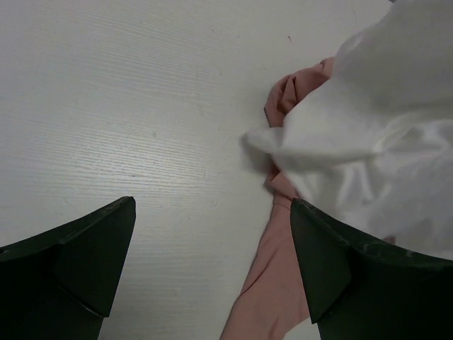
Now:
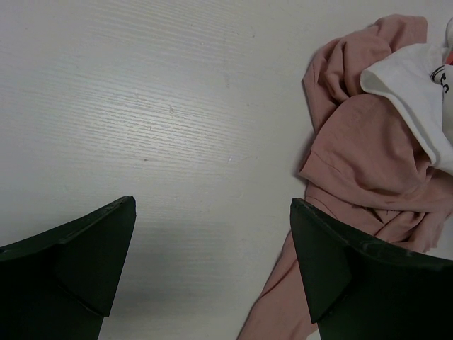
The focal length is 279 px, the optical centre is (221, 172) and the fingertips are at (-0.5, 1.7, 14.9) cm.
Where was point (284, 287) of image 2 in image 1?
[260, 286]
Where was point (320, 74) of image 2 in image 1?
[278, 102]
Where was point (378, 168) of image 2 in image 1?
[333, 177]
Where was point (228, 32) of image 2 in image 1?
[200, 71]
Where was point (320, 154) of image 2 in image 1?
[284, 167]
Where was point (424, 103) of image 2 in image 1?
[359, 119]
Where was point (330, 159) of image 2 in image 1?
[293, 171]
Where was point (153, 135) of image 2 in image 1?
[139, 155]
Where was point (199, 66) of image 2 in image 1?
[177, 99]
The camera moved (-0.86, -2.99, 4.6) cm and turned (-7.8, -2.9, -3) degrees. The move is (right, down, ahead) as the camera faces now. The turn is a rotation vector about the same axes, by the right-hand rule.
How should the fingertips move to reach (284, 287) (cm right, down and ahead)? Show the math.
Match in image 1: (260, 286)
Lens distortion: small
With the camera's turn undone = (260, 286) rotated by (7.8, 2.9, 3) degrees = (268, 247)
Disparity in y = 247 - 287 = -40 px
Pixels from centre = 247 - 172 = 75 px
Depth = (focal length × move down - pixels from centre × move ahead) / disparity = (279 × (-2.99) - 75 × 4.6) / (-40) = (-834.21 - 345) / (-40) = -1179.21 / (-40) = 29.5 cm
Right of the camera = (x - centre x) × depth / focal length = (284 - 221) × 29.5 / 279 = 6.7 cm
Down from the camera = (y - centre y) × depth / focal length = (287 - 172) × 29.5 / 279 = 12.2 cm
From the fingertips = (right, down, depth) - fingertips = (6.7, 12.2, 29.5) - (-0.5, 1.7, 14.9) = (7.2, 10.5, 14.6) cm
Is that point where the fingertips would close? no
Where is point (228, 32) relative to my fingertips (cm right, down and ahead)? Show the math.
Match in image 1: (200, 71)
Lens distortion: small
With the camera's turn undone = (200, 71) rotated by (7.8, 2.9, 3) degrees = (220, 25)
Disparity in x = 220 - 228 = -8 px, too small to triangulate
Estimated depth ≈ 27.7 cm
Right of the camera ≈ 0.8 cm
Down from the camera ≈ -14.1 cm
From the fingertips = (right, down, depth) - fingertips = (0.8, -14.1, 27.7) - (-0.5, 1.7, 14.9) = (1.3, -15.8, 12.8) cm
Is that point where the fingertips would close? no
